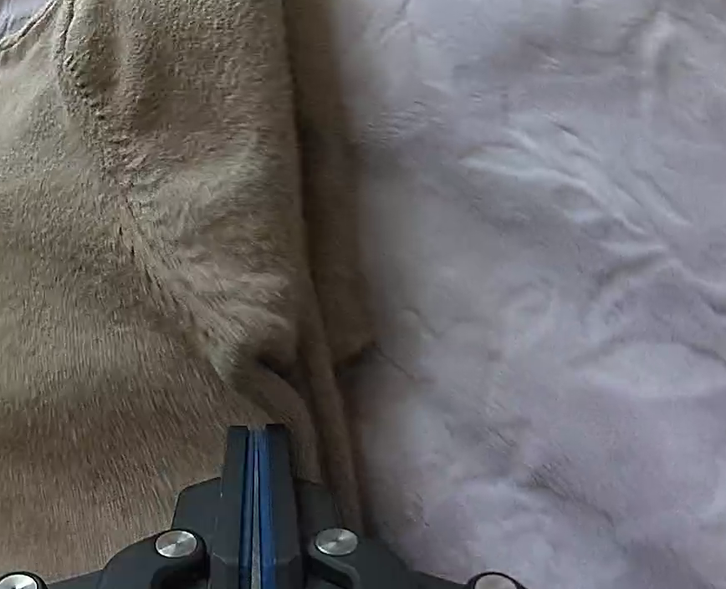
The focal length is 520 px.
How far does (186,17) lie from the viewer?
136 millimetres

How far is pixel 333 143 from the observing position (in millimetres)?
148

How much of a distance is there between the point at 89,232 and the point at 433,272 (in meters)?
0.106

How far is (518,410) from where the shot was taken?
0.393 ft

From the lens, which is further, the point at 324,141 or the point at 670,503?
the point at 324,141

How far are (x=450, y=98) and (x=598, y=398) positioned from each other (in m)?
0.088

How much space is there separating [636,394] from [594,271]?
0.031 meters

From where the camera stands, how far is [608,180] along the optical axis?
0.117 m

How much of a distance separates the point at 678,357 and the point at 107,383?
15.4 centimetres

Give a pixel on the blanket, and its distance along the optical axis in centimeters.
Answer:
(642,159), 11.3 centimeters

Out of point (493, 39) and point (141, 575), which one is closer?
point (141, 575)

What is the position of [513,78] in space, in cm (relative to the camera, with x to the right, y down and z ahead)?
(4.3, -5.9, 12.9)

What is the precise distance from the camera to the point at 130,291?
0.137 meters

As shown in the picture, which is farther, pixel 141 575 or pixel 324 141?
pixel 324 141

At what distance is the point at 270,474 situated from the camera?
0.097 metres

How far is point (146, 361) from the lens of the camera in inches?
5.29

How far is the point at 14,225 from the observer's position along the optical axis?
0.160 m

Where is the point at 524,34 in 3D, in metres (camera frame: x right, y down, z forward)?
(0.048, -0.072, 0.127)
